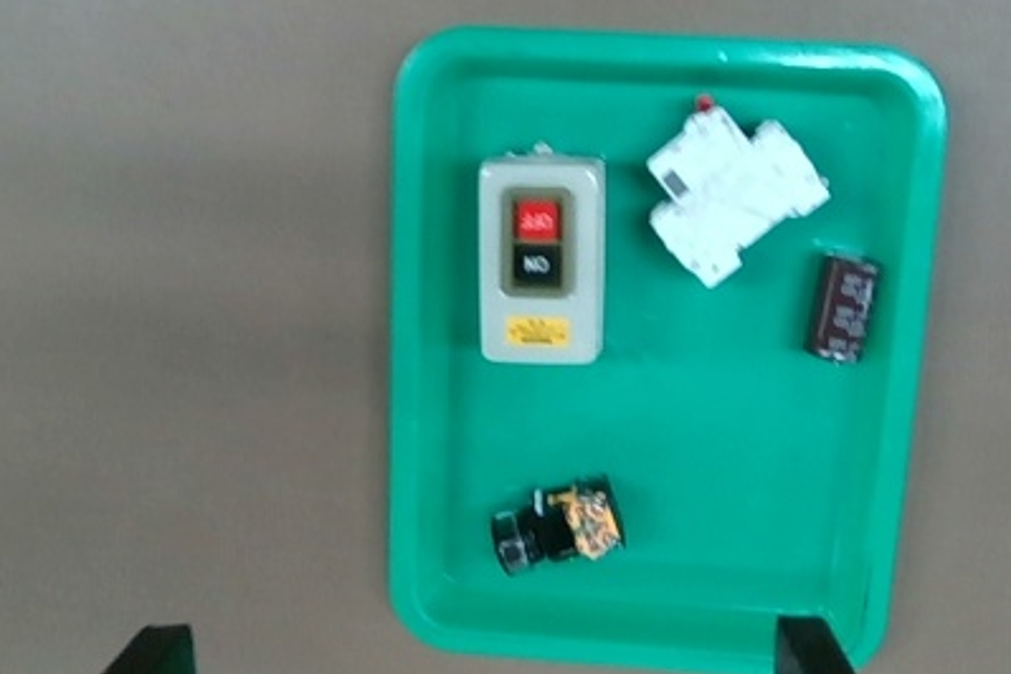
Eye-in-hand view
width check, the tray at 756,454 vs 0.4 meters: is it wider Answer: no
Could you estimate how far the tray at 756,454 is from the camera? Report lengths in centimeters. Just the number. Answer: 51.6
